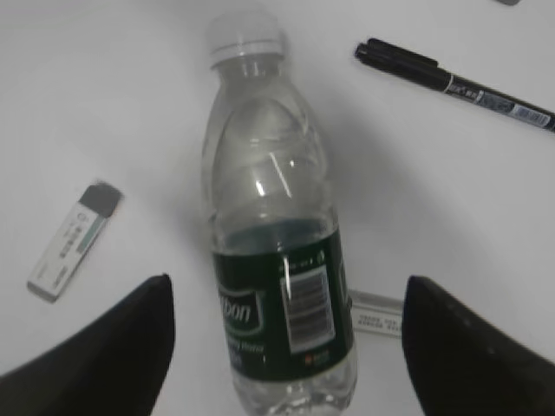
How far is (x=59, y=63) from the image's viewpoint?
0.216 meters

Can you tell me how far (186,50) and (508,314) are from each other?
9.36 inches

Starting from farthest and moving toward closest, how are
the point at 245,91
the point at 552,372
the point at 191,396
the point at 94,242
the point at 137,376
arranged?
the point at 191,396
the point at 94,242
the point at 245,91
the point at 137,376
the point at 552,372

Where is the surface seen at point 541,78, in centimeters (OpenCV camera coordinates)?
(14.6, -6.3, 23.9)

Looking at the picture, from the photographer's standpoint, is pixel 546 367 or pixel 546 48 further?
pixel 546 48

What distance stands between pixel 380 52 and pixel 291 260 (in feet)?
0.392

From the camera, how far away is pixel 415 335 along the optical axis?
109 millimetres

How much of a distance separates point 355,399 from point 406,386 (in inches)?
1.23

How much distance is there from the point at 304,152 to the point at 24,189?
0.491 feet

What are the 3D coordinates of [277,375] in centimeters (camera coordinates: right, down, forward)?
(-0.1, 7.9, 18.4)

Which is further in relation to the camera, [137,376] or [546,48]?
[546,48]

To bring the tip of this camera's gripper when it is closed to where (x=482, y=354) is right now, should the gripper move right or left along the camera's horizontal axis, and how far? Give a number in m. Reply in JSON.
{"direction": "right", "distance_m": 0.035}

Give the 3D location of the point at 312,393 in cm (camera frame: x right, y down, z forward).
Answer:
(1.5, 8.8, 18.8)

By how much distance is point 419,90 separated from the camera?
23.4 centimetres

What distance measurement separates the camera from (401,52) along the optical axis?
8.75 inches

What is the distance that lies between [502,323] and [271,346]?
0.157 meters

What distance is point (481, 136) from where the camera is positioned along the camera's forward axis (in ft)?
0.789

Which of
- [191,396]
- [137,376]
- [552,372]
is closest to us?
[552,372]

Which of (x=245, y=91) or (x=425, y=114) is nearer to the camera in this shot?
(x=245, y=91)

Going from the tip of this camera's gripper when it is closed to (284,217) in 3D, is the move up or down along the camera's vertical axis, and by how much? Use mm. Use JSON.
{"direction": "up", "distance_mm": 21}

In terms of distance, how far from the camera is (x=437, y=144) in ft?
0.784

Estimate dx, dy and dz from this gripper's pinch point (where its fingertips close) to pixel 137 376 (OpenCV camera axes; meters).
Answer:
(-0.034, 0.009, -0.025)

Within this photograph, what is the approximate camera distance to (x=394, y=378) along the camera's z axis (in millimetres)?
256

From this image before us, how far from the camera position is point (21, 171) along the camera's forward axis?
0.221 metres

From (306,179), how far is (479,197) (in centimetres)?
12.2

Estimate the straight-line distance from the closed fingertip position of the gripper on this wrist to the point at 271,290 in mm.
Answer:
58

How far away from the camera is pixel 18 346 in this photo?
234mm
